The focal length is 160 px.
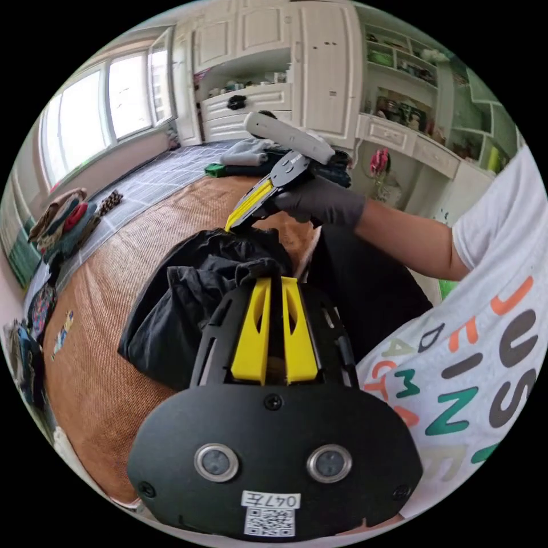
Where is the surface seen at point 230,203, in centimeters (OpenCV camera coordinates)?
(-18.9, -32.0, 62.7)

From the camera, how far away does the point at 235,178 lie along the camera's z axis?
802 millimetres

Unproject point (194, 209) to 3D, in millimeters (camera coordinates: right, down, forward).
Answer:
(-352, -302, 610)

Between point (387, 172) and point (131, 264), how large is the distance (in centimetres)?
186.6

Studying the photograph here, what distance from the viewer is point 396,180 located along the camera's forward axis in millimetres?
1427

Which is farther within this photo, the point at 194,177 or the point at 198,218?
the point at 194,177

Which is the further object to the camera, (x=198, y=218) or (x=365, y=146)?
(x=365, y=146)

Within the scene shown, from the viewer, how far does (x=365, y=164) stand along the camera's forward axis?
1.211 m

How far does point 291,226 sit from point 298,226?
23 millimetres

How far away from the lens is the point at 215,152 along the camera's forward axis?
1.402 metres

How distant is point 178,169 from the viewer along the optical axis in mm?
1096

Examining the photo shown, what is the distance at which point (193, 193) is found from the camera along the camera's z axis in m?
0.711

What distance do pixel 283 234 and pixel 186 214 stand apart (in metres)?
0.424

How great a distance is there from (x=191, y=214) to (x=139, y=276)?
13.24 inches

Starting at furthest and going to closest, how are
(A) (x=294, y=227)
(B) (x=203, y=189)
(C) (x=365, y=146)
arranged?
1. (C) (x=365, y=146)
2. (B) (x=203, y=189)
3. (A) (x=294, y=227)

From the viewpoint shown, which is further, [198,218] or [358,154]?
[358,154]

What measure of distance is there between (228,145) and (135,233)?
1.801 metres

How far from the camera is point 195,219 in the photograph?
55.9 cm

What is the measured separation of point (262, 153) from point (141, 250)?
79.9 centimetres

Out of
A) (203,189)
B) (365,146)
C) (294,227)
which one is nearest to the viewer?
(294,227)

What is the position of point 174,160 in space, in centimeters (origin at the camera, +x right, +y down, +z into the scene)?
(-123.4, -144.1, 141.0)

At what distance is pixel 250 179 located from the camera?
2.578 ft

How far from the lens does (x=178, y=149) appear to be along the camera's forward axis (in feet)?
5.769
